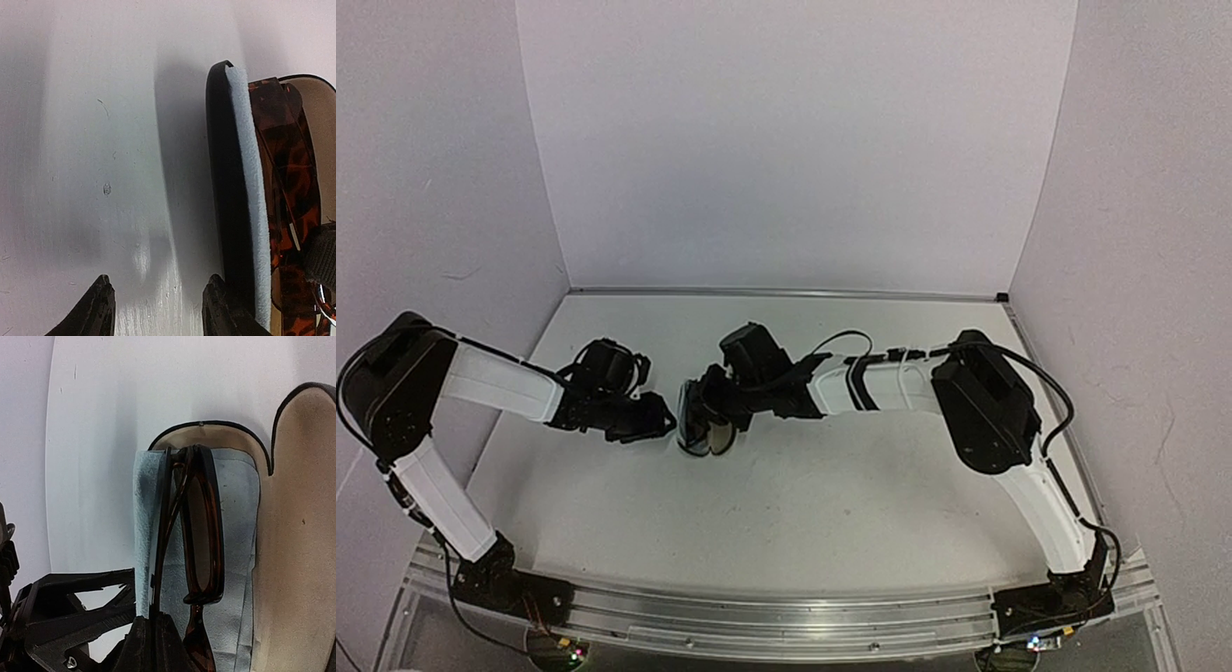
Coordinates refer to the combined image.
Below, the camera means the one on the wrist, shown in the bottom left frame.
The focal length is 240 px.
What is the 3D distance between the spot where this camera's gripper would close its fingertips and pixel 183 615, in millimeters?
14

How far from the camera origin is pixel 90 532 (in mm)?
273

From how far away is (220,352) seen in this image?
12.4 cm

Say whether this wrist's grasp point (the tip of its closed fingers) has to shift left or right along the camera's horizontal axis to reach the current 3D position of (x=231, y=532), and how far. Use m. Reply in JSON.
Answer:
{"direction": "right", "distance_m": 0.035}

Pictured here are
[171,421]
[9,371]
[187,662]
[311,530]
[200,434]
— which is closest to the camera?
[187,662]

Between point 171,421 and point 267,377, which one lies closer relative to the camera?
point 267,377

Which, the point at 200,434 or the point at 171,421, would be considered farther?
the point at 171,421

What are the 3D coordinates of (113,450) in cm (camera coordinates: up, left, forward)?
(5.0, 5.1, 21.9)

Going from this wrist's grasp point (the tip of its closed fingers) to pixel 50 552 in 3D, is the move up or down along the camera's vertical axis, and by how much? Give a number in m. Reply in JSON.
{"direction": "down", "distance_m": 0.049}

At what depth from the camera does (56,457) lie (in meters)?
0.36

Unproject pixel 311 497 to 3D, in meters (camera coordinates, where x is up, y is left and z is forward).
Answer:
(0.003, -0.059, 0.087)

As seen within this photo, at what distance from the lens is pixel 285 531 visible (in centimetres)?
9.8

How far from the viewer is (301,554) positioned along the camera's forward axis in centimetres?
9.3

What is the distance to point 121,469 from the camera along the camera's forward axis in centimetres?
21.1

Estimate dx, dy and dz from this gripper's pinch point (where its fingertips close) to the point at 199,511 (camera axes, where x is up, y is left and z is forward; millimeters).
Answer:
(48, -18, 0)

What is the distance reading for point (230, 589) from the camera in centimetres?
10.6

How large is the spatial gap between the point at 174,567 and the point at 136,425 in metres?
0.13

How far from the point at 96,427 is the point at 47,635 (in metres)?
0.21

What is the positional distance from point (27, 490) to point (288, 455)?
1.488 feet

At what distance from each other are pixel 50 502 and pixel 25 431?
0.497ft

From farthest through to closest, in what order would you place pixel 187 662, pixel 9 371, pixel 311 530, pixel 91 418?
pixel 9 371 → pixel 91 418 → pixel 311 530 → pixel 187 662

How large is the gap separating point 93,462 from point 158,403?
0.391 ft

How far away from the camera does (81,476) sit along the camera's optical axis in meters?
0.28

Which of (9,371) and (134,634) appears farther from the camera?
(9,371)

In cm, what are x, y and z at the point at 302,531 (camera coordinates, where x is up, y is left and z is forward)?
(-1.2, -5.8, 9.2)

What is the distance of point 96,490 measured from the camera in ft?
0.82

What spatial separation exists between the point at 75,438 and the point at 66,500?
0.305 ft
